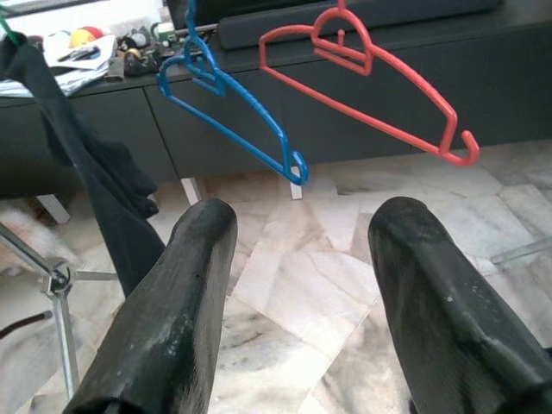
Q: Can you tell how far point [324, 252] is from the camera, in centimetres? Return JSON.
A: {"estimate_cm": 101.1}
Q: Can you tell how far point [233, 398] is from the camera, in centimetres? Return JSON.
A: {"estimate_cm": 75.6}
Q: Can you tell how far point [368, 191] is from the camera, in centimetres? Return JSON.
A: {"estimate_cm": 117.1}
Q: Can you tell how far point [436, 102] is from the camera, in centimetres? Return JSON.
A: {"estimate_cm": 27.1}
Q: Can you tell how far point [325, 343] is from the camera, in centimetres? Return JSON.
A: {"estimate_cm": 81.5}
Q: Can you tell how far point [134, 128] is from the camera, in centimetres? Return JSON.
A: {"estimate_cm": 92.5}
